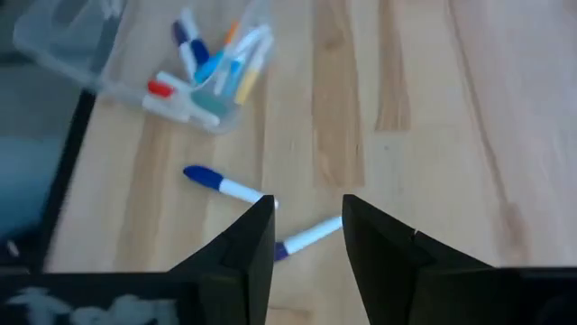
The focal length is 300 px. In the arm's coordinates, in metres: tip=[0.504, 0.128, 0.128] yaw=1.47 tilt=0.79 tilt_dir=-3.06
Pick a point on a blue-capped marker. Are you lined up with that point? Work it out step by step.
Blue-capped marker: at (199, 172)
Where the gripper would land if lowered vertically: (329, 252)
Gap right in the image ~ -0.108 m
Gap up in the image ~ 0.065 m
Image right, in the arm's axes = (cos(yaw), sin(yaw)) = (cos(1.47), sin(1.47)) = (0.101, 0.995)
Image up, in the arm's axes = (-sin(yaw), cos(yaw)) = (-0.995, 0.101)
Move = gap right * image right + gap up * image up = -0.108 * (0.101, 0.995) + 0.065 * (-0.995, 0.101) = (-0.076, -0.101) m
Target = tip + move = (0.504, 0.128) + (-0.076, -0.101) = (0.428, 0.027) m
Length of the move = sqrt((-0.076)**2 + (-0.101)**2) = 0.126 m
Lined up (within 0.02 m)? 0.126 >= 0.02, so no
